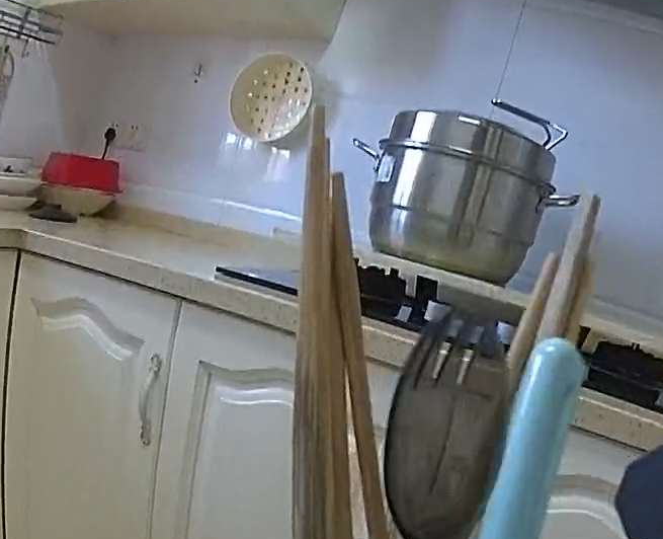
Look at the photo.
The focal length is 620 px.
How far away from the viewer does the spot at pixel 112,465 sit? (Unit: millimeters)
906 millimeters
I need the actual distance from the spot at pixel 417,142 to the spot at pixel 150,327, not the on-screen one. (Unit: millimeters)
460 millimeters
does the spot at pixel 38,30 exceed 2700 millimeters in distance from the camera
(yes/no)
no
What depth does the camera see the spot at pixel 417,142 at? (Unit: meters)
0.884 meters
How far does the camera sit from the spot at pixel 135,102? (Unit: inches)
60.7 inches
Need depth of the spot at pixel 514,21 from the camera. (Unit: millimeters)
1158 millimeters
